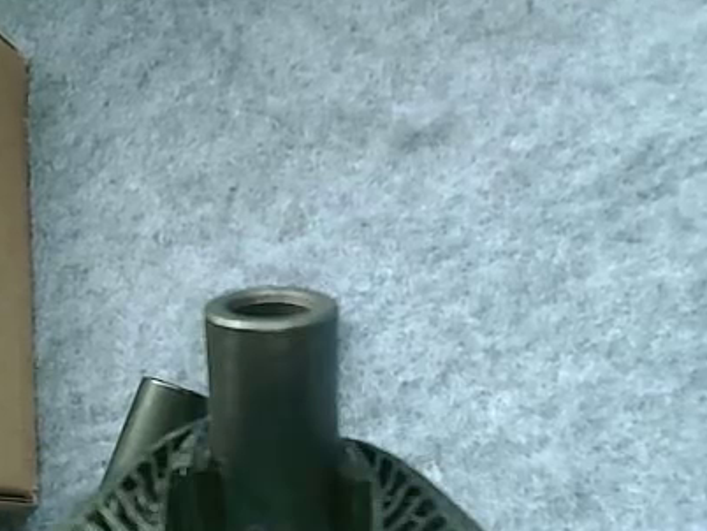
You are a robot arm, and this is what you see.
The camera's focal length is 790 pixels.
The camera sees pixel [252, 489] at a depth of 11.2 cm.
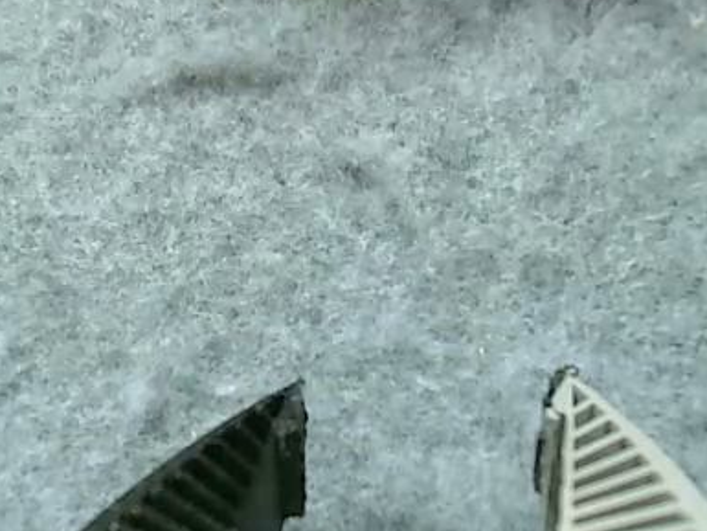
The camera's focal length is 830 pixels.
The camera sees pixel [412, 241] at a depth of 14.1 cm.
